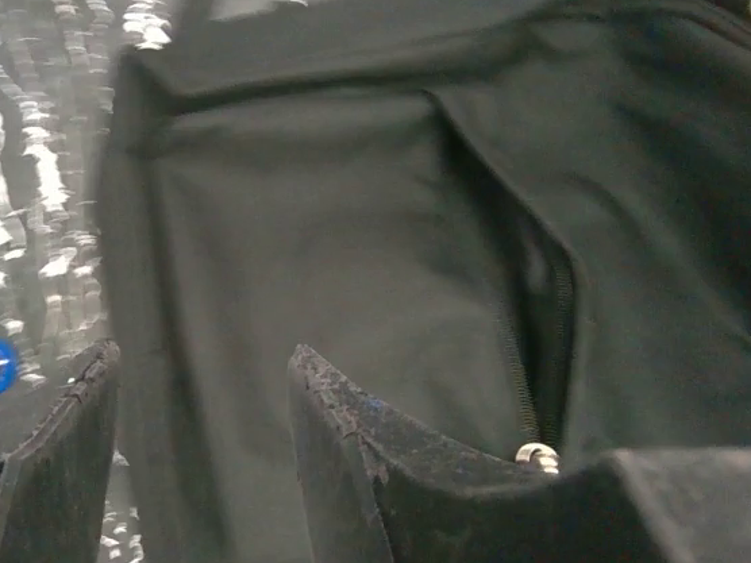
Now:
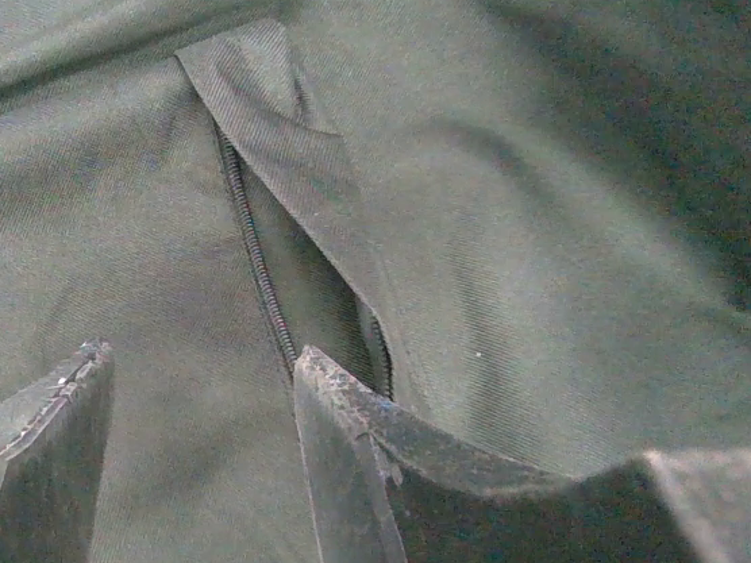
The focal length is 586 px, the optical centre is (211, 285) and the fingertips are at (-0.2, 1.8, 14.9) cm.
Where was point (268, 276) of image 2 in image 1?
[456, 245]
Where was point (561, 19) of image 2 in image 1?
[671, 125]
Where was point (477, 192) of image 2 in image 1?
[594, 224]
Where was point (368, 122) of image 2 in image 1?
[530, 164]
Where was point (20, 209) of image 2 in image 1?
[302, 164]
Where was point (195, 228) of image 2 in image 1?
[410, 205]
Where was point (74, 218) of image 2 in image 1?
[335, 178]
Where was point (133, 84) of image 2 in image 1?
[393, 102]
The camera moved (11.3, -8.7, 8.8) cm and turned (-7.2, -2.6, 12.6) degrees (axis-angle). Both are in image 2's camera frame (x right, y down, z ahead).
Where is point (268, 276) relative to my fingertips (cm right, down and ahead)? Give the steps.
In image 1: (456, 245)
Lens distortion: small
Without the rotation = (456, 245) rotated by (7.2, 2.6, -12.6) degrees = (470, 111)
Disparity in x = 470 - 268 = 202 px
Pixels from centre = 470 - 211 = 259 px
Depth = (focal length * move right - pixels from centre * move ahead) / disparity = (586 * 11.3 - 259 * 8.8) / 202 = (6621.8 - 2279.2) / 202 = 4342.6 / 202 = 21.5 cm
Right of the camera = (x - centre x) * depth / focal length = (268 - 211) * 21.5 / 586 = 2.1 cm
Down from the camera = (y - centre y) * depth / focal length = (276 - 285) * 21.5 / 586 = -0.3 cm
From the fingertips = (right, down, depth) - fingertips = (2.1, -0.3, 21.5) - (-0.2, 1.8, 14.9) = (2.3, -2.1, 6.6) cm
Between the fingers? no
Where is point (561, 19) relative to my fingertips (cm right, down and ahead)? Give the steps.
In image 1: (671, 125)
Lens distortion: small
Without the rotation = (671, 125) rotated by (7.2, 2.6, -12.6) degrees = (684, -76)
Disparity in x = 684 - 561 = 123 px
Pixels from centre = 684 - 211 = 473 px
Depth = (focal length * move right - pixels from centre * move ahead) / disparity = (586 * 11.3 - 473 * 8.8) / 123 = (6621.8 - 4162.4) / 123 = 2459.4 / 123 = 20.0 cm
Right of the camera: about 12.1 cm
Down from the camera: about -9.2 cm
From the fingertips = (right, down, depth) - fingertips = (12.1, -9.2, 20.0) - (-0.2, 1.8, 14.9) = (12.3, -11.0, 5.1) cm
Between the fingers? no
